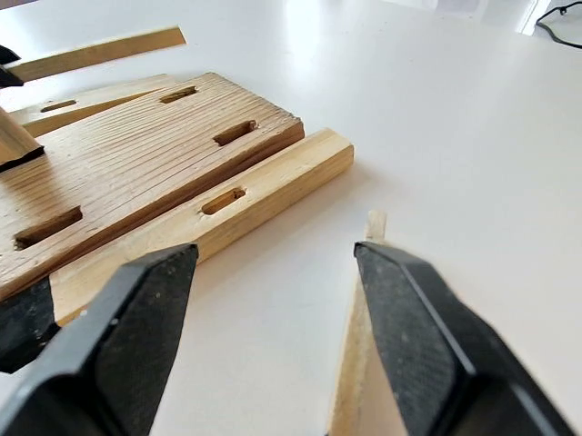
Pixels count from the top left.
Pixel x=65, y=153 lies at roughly 19.5 cm from the camera.
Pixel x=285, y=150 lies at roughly 19.7 cm from the camera.
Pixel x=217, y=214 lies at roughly 15.8 cm from the camera.
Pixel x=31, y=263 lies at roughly 13.7 cm from the camera.
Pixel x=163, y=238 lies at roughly 14.8 cm from the camera.
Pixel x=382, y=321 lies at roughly 8.0 cm from the camera.
